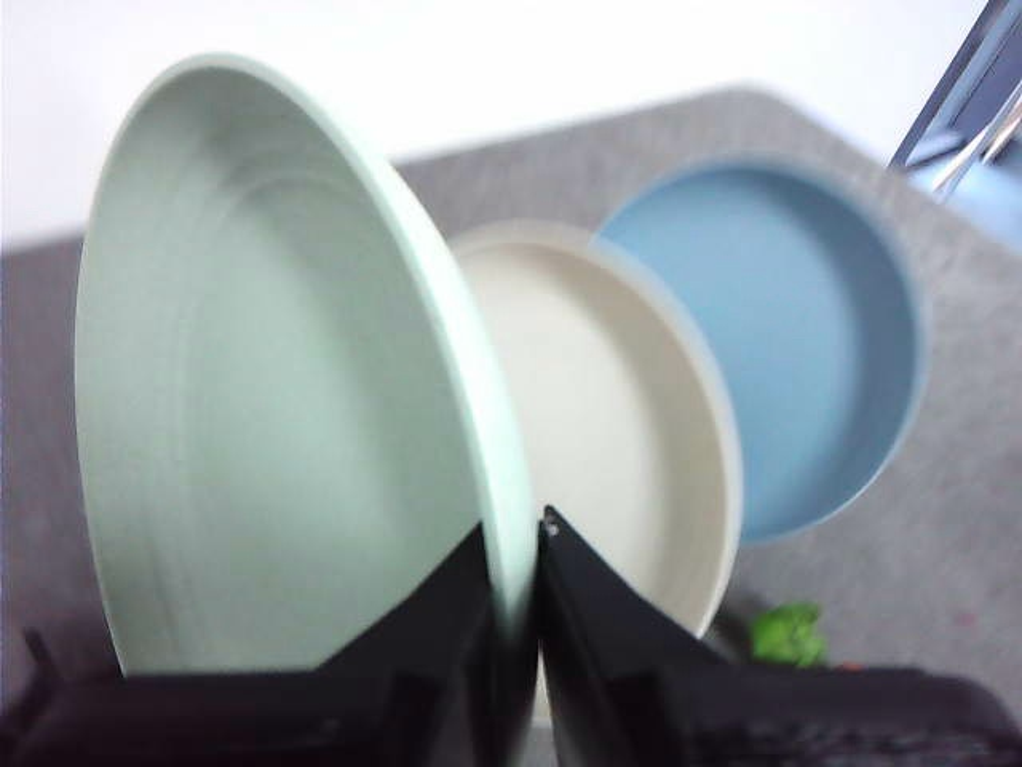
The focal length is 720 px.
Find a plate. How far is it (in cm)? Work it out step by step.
Pixel: (796, 288)
Opposite edges: (713, 166), (863, 488)
Apparent size = √((863 - 713)² + (488 - 166)²) = 355 px
Physical size ≈ 18.2 cm
Depth = focal length × physical size / apparent size = 720 × 18.2 / 355 = 36.9 cm
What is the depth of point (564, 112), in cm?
73.8
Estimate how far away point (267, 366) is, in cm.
19.0
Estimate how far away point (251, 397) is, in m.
0.20
